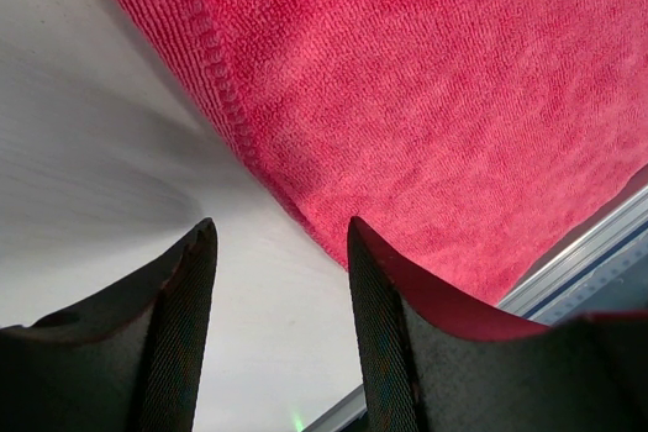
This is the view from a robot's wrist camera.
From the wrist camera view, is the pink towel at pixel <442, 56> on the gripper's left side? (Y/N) N
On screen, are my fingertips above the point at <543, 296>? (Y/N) Y
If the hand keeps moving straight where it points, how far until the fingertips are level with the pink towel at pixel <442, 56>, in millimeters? 38
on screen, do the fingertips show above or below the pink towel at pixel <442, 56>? below
